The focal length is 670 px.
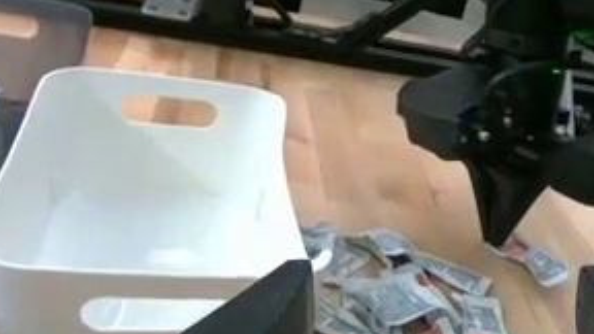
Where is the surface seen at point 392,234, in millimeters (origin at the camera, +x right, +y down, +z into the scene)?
(64, 44, 436)

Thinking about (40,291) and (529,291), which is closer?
(40,291)

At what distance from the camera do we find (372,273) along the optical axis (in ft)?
1.333

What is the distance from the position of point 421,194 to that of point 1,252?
0.313m

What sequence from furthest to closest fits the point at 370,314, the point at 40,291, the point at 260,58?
the point at 260,58, the point at 370,314, the point at 40,291

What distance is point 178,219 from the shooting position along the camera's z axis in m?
0.428

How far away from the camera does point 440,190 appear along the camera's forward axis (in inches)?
20.83

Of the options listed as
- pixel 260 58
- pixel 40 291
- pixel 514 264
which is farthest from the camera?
pixel 260 58

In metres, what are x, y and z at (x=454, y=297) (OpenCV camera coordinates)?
(0.097, 0.080, 0.399)

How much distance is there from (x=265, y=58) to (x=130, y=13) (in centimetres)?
14.5

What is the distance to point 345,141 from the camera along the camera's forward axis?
0.583 meters

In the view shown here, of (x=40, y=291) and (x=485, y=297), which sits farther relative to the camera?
(x=485, y=297)

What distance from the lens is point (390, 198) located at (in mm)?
506

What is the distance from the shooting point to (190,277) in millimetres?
256

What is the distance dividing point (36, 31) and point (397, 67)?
0.389m

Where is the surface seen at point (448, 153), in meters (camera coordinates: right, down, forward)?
(0.087, -0.008, 0.376)

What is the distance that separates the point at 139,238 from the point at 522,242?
0.858 feet

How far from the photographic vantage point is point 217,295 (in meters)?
0.260

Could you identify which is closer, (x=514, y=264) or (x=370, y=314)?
(x=370, y=314)

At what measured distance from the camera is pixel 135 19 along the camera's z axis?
2.392 ft

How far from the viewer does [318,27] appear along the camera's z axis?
771mm

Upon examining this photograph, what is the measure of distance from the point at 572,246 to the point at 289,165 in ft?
0.737

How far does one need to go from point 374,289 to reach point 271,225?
71 millimetres
